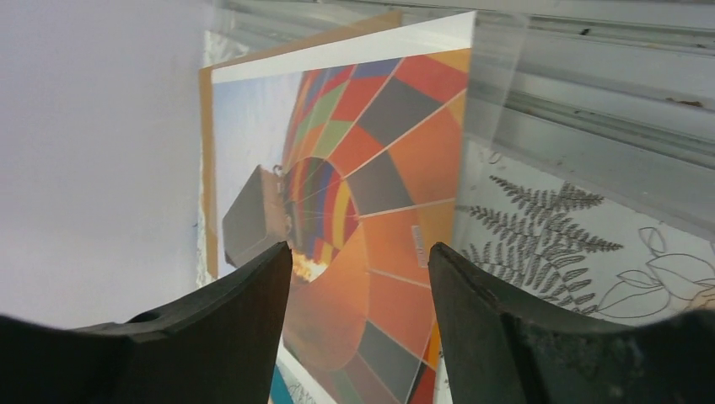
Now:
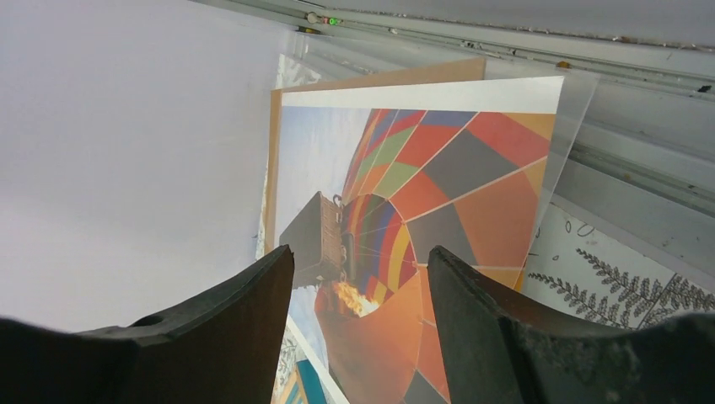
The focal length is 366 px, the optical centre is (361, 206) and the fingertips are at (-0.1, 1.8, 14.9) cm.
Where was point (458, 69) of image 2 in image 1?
[380, 20]
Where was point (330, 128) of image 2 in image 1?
[264, 98]
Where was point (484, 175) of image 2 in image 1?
[413, 117]
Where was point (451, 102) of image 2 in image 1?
[377, 52]
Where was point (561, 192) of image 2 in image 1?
[470, 129]
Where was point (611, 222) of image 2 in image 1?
[516, 149]
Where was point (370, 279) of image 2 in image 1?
[316, 242]
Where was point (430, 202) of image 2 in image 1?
[366, 153]
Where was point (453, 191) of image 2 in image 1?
[386, 138]
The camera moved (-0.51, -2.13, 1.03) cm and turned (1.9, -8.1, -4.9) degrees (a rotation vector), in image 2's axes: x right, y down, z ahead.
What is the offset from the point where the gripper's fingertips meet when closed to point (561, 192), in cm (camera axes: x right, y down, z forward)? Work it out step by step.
In image 1: (470, 129)
Lens distortion: small
With the camera's turn undone = (470, 129) rotated by (-1.9, 8.1, 4.9) degrees = (534, 150)
Parallax in y = 150 - 192 = -42 px
Pixels from centre = 150 - 206 = -56 px
Depth = (focal length × move down - pixels from centre × move ahead) / parallax = (366 × (-2.13) - (-56) × 1.03) / (-42) = (-779.58 - (-57.68)) / (-42) = -721.9 / (-42) = 17.2 cm
Right of the camera = (x - centre x) × depth / focal length = (561 - 361) × 17.2 / 366 = 9.4 cm
Down from the camera = (y - centre y) × depth / focal length = (192 - 206) × 17.2 / 366 = -0.7 cm
Offset = (right, down, depth) - fingertips = (9.4, -0.7, 17.2) - (-0.1, 1.8, 14.9) = (9.5, -2.5, 2.3) cm
Would closing now pinch that exact spot? no
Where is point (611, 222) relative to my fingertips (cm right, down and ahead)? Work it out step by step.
In image 1: (516, 149)
Lens distortion: small
With the camera's turn undone = (516, 149) rotated by (-1.9, 8.1, 4.9) degrees = (585, 174)
Parallax in y = 174 - 222 = -48 px
Pixels from centre = 174 - 206 = -32 px
Depth = (focal length × move down - pixels from centre × move ahead) / parallax = (366 × (-2.13) - (-32) × 1.03) / (-48) = (-779.58 - (-32.96)) / (-48) = -746.62 / (-48) = 15.6 cm
Right of the camera = (x - centre x) × depth / focal length = (611 - 361) × 15.6 / 366 = 10.7 cm
Down from the camera = (y - centre y) × depth / focal length = (222 - 206) × 15.6 / 366 = 0.7 cm
Offset = (right, down, depth) - fingertips = (10.7, 0.7, 15.6) - (-0.1, 1.8, 14.9) = (10.8, -1.1, 0.7) cm
Would closing now pinch that exact spot? no
